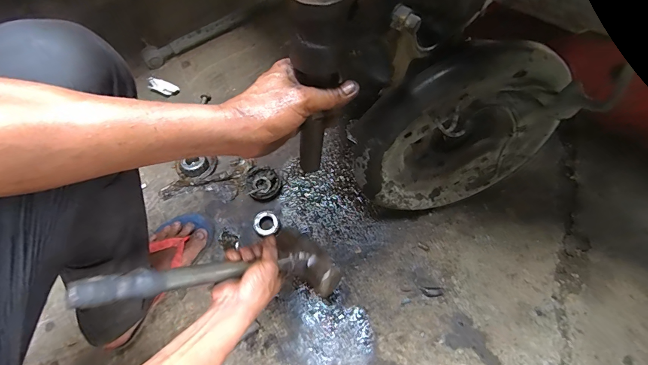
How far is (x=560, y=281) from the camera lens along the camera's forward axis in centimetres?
63.7

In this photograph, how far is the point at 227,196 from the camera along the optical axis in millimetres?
720

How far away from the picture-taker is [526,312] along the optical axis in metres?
0.614

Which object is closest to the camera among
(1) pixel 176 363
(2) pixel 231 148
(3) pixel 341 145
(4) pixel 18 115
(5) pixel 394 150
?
(4) pixel 18 115

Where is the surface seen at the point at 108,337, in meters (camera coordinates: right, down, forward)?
(-0.325, 0.233, 0.520)

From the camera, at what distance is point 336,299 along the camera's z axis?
2.087ft

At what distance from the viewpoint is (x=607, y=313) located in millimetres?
601

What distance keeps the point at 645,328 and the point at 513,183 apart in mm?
317

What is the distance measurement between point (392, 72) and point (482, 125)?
25.7cm

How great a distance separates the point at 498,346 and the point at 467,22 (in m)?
0.521

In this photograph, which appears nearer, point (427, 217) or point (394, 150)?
point (394, 150)

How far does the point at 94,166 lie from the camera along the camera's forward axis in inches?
11.01

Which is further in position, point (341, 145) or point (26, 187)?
point (341, 145)

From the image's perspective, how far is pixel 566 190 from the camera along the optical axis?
0.707 metres

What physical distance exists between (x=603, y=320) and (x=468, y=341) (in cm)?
23.4

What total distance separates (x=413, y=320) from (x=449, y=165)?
0.284m

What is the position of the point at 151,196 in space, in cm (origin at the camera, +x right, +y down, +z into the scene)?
(-36.3, 2.8, 72.3)

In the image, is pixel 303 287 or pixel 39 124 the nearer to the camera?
pixel 39 124

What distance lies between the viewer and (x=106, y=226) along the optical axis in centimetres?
39.9

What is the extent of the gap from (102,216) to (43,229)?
67mm

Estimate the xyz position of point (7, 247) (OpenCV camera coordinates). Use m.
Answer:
(-0.273, 0.056, 0.298)

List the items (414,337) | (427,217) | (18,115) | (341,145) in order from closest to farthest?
1. (18,115)
2. (414,337)
3. (427,217)
4. (341,145)

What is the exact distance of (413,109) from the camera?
1.477 ft
